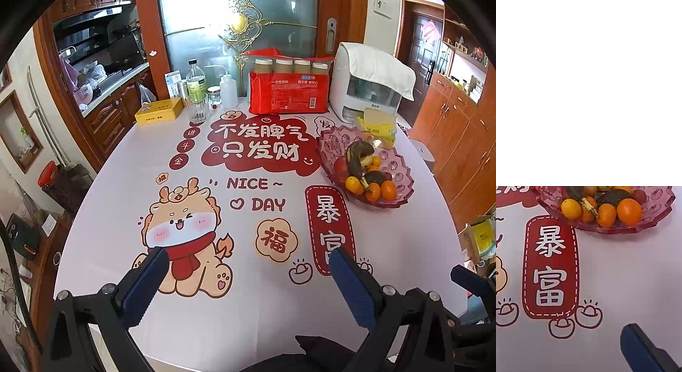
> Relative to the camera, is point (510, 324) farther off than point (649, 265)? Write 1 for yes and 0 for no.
0
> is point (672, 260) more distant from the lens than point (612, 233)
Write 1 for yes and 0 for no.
1
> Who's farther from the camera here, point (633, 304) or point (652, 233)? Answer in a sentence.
My answer is point (652, 233).
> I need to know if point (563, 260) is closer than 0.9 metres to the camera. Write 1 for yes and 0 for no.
1
